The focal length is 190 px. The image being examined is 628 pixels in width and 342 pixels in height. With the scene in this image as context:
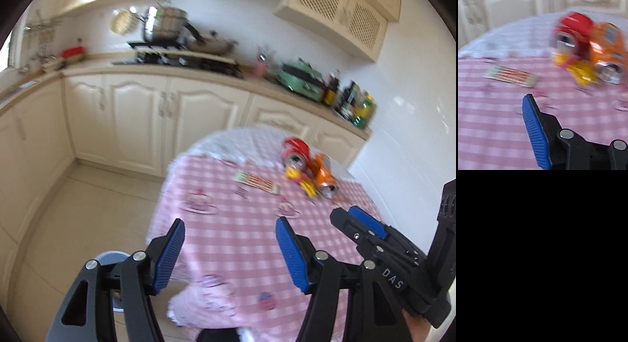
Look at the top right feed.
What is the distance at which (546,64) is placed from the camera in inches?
13.46

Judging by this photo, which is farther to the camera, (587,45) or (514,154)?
(587,45)

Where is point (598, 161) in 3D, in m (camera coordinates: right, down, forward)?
(0.028, 0.036, 0.080)

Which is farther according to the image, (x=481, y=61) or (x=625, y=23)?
(x=625, y=23)

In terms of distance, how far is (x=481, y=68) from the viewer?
33.7 cm

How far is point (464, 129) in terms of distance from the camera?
0.240 meters

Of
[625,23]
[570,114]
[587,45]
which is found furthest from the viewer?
[625,23]

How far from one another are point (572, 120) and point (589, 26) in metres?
0.191

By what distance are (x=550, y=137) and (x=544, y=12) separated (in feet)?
2.698

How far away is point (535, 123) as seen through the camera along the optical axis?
0.101m

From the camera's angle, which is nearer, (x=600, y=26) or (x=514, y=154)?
(x=514, y=154)

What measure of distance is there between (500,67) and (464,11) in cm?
69.7

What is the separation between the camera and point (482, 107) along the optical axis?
0.269 metres

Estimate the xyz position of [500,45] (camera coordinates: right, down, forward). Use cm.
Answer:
(-9.1, -8.5, 39.0)

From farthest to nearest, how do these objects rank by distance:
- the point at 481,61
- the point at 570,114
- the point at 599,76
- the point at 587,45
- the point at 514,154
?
the point at 481,61
the point at 587,45
the point at 599,76
the point at 570,114
the point at 514,154

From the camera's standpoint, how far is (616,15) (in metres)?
0.797

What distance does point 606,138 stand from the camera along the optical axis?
0.231m

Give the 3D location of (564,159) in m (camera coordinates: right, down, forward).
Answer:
(0.011, 0.033, 0.078)

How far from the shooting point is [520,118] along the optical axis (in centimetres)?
25.7

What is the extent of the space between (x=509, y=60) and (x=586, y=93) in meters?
0.160

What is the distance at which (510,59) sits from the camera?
1.161ft

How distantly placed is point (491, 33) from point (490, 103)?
0.731 ft

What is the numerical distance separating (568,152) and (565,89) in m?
0.220
